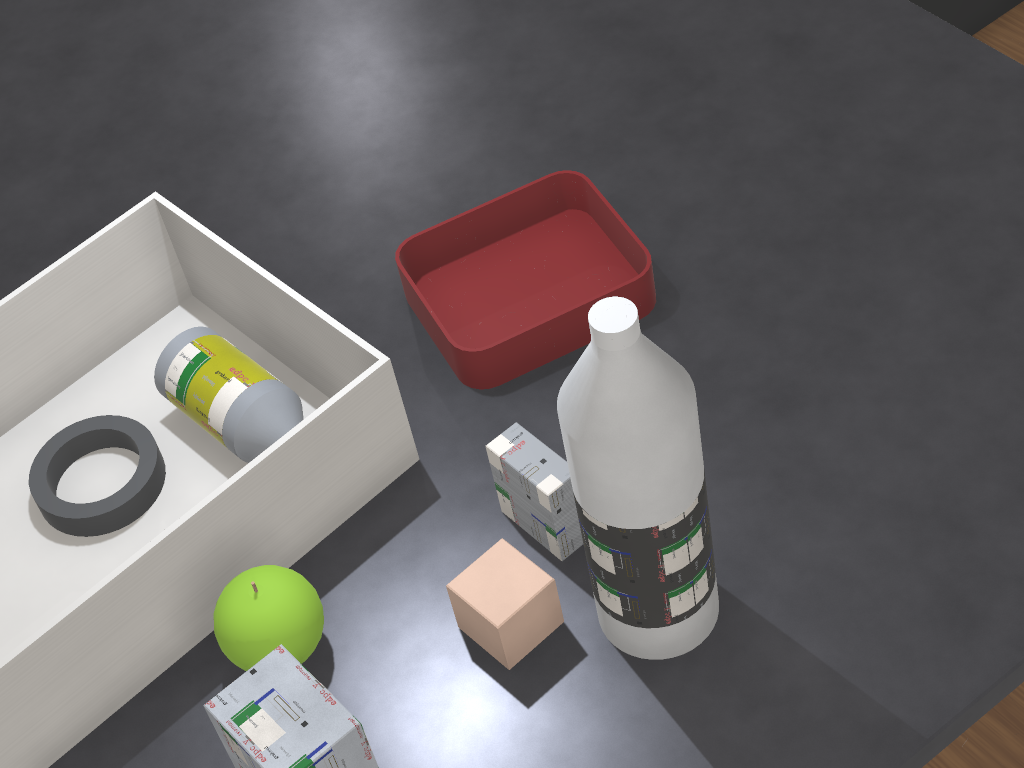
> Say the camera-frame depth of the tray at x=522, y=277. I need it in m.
1.58 meters.
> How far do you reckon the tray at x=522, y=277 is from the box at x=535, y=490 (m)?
0.30 meters.
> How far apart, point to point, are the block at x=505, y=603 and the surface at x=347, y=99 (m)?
0.66 meters.
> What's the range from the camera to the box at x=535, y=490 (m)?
1.33 meters.
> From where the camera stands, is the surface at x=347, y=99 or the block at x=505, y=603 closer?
The block at x=505, y=603.
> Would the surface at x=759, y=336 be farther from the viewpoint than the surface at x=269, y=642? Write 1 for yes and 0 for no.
1
